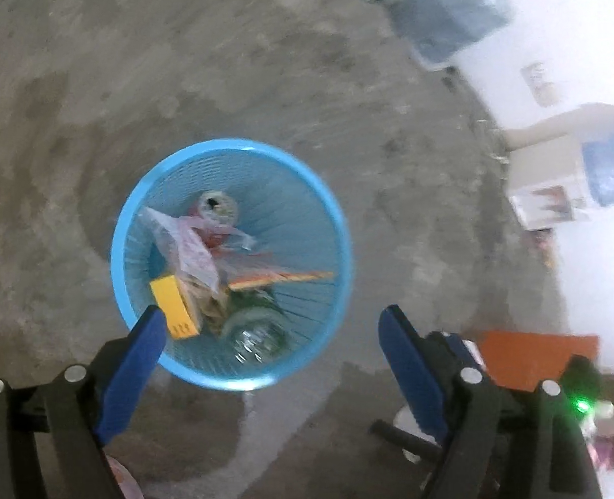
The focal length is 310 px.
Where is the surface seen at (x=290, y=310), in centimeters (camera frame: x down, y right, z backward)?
(6.9, -1.7, -35.2)

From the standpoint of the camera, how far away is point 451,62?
0.937m

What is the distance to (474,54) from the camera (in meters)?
0.916

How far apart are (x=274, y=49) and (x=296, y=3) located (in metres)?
0.205

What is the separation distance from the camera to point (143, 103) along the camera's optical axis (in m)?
0.423

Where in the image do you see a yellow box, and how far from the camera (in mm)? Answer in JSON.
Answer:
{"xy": [172, 306], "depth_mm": 284}

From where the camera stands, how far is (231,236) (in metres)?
0.389

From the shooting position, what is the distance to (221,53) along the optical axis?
0.499m

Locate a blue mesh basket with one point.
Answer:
(334,219)

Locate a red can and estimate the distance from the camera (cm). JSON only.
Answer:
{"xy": [213, 206], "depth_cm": 36.6}

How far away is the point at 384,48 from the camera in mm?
755

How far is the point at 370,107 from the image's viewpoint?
0.683 m

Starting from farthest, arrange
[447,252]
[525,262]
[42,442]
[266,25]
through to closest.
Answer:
[525,262] → [447,252] → [266,25] → [42,442]

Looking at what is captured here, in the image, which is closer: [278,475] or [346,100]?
[278,475]

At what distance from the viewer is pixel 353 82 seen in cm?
66.5

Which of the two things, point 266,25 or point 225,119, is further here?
point 266,25

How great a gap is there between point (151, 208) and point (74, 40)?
1.401 ft

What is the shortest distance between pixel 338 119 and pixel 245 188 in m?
0.366

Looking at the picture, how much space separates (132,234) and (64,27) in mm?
495

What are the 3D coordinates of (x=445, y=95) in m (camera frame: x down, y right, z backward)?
(-0.502, 0.481, -0.893)
